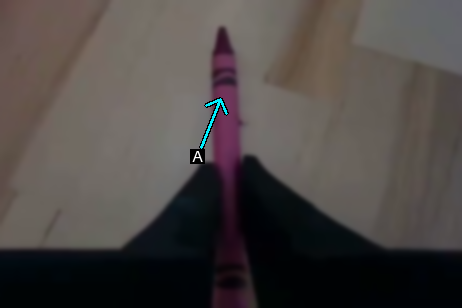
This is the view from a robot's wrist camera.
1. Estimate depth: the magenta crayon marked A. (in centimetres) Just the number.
10.3
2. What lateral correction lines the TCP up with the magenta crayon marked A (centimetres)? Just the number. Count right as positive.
-0.3
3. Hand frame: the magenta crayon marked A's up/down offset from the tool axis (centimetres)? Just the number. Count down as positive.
-2.5
